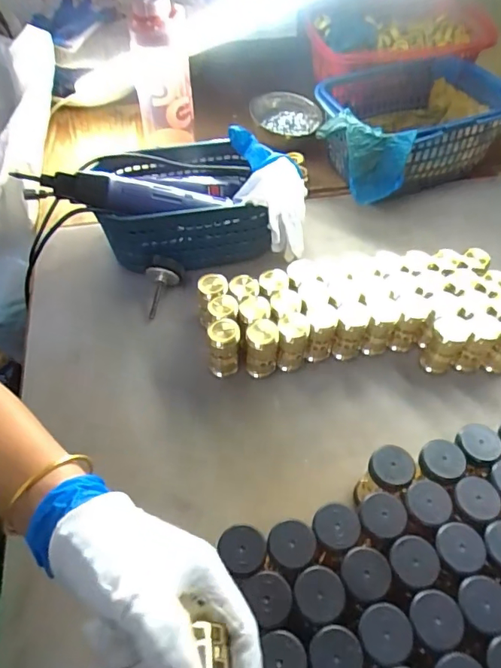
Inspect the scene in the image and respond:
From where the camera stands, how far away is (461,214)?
648 millimetres

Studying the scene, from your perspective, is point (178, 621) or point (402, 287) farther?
point (402, 287)

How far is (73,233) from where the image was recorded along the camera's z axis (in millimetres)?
640

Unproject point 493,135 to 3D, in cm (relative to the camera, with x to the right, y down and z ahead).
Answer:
(32.9, -26.9, 66.3)

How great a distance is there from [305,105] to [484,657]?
0.706 meters

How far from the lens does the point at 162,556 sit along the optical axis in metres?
0.245

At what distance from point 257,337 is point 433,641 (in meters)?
0.274

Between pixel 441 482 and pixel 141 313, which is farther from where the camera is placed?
pixel 141 313

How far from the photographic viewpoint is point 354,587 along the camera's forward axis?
328 millimetres

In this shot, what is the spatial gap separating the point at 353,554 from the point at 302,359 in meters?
0.211

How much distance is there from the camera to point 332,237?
25.34 inches

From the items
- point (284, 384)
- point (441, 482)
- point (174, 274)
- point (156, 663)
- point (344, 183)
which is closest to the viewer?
point (156, 663)

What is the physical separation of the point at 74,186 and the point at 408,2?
25.13 inches

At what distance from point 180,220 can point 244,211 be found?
7.2 cm

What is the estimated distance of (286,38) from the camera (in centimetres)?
79.1

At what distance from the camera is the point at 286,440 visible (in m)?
0.471

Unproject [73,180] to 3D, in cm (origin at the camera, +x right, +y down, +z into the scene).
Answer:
(-18.8, -16.2, 51.9)

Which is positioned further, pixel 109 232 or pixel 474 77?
pixel 474 77

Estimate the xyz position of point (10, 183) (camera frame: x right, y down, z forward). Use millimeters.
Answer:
(-312, -196, 637)

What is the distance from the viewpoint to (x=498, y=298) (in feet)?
1.676

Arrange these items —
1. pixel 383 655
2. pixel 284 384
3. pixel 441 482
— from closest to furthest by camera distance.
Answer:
pixel 383 655 < pixel 441 482 < pixel 284 384

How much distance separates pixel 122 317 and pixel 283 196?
22.4 cm

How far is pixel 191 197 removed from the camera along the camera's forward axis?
1.822 ft
